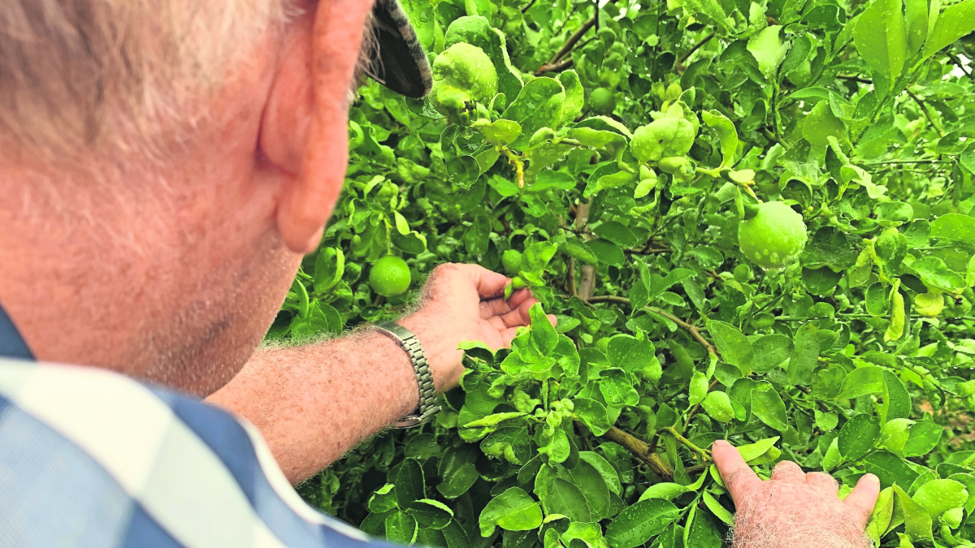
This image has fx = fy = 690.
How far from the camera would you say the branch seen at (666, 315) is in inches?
21.9 inches

